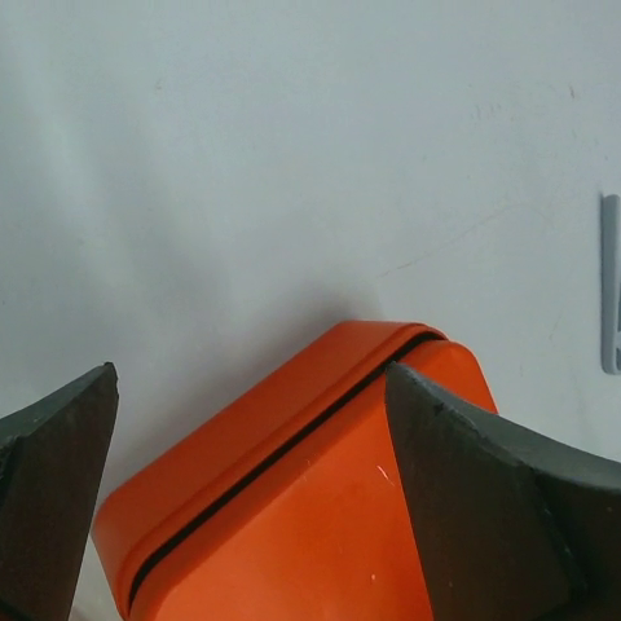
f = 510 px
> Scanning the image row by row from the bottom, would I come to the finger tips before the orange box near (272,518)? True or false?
False.
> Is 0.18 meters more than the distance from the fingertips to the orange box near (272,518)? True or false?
True.
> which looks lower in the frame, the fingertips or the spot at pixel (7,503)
The spot at pixel (7,503).
